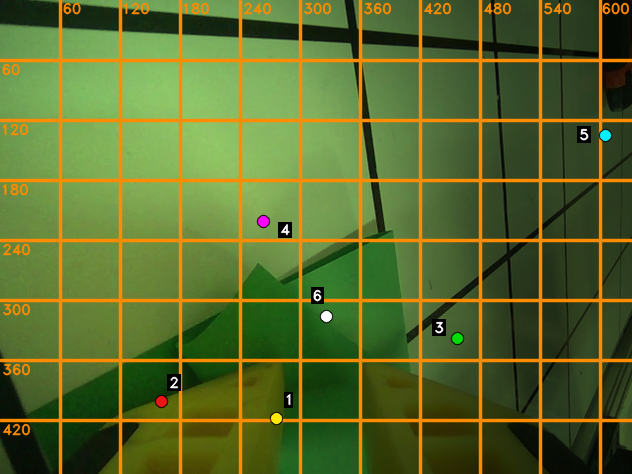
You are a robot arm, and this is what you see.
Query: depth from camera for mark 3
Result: 16.6 cm
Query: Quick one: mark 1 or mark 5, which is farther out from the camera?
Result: mark 5
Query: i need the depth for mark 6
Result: 10.7 cm
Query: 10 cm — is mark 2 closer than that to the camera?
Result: yep
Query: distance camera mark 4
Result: 9.4 cm
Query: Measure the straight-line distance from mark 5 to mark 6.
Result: 36.3 cm
